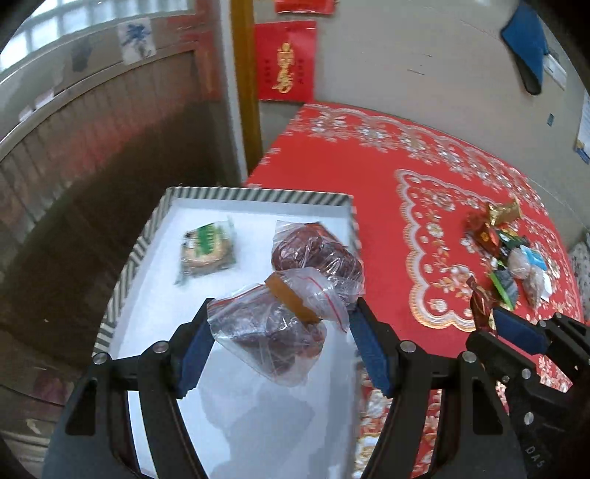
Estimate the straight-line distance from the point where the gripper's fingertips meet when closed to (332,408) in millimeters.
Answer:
110

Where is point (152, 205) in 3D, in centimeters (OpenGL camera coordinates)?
(-26.6, 7.3, -40.1)

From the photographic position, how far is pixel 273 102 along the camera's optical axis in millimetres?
618

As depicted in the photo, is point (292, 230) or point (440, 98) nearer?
point (292, 230)

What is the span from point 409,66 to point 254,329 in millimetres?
699

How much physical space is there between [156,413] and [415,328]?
223 mm

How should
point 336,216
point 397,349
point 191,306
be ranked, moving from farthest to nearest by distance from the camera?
1. point 336,216
2. point 191,306
3. point 397,349

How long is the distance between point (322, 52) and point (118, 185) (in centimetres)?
59.2

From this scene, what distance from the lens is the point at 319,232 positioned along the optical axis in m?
0.106

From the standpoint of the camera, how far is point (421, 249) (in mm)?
244

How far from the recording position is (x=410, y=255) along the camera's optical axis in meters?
0.239

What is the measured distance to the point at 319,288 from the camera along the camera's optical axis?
0.085 metres

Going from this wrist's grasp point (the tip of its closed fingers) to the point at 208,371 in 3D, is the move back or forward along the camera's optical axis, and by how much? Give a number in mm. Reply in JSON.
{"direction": "forward", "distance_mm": 33}

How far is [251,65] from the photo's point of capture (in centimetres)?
50.2

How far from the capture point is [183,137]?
0.434 meters

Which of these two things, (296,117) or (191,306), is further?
(296,117)

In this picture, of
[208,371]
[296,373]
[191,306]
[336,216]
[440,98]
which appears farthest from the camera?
[440,98]

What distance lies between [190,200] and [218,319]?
0.218m

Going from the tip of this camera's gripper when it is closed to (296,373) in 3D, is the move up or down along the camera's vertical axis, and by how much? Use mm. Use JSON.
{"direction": "down", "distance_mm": 27}

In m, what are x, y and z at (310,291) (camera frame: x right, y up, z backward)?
(0.010, -0.019, -0.085)

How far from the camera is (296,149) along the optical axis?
1.237 feet

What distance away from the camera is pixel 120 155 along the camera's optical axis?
0.286 metres

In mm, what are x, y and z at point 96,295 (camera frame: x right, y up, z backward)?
(-323, -93, -286)

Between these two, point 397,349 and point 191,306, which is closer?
point 397,349

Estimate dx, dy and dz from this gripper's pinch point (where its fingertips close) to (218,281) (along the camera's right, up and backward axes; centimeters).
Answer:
(-6.4, -0.5, -8.7)

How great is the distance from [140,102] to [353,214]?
0.391m

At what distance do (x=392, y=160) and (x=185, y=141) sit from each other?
43.7cm
